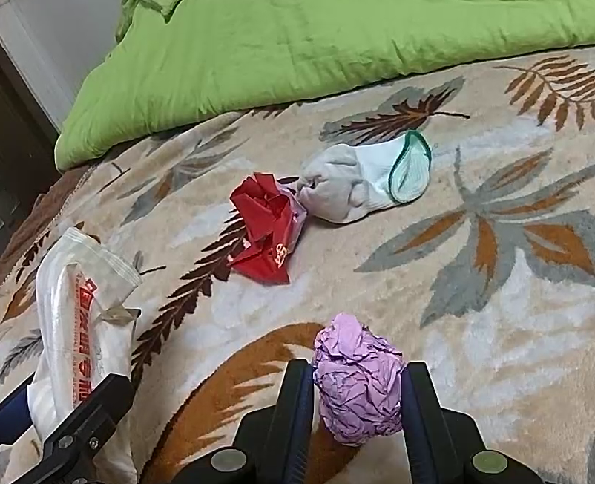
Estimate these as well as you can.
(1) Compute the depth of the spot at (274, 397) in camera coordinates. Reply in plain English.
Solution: The distance from the camera to the spot at (274, 397) is 9.2 in.
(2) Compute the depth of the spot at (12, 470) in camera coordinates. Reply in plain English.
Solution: The distance from the camera to the spot at (12, 470) is 10.7 in.
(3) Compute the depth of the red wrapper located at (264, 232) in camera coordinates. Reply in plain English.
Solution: The distance from the camera to the red wrapper located at (264, 232) is 12.5 in.
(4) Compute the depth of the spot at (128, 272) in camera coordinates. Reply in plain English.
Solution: The distance from the camera to the spot at (128, 272) is 8.4 in.
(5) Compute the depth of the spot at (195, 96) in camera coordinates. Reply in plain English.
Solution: The distance from the camera to the spot at (195, 96) is 23.0 in.
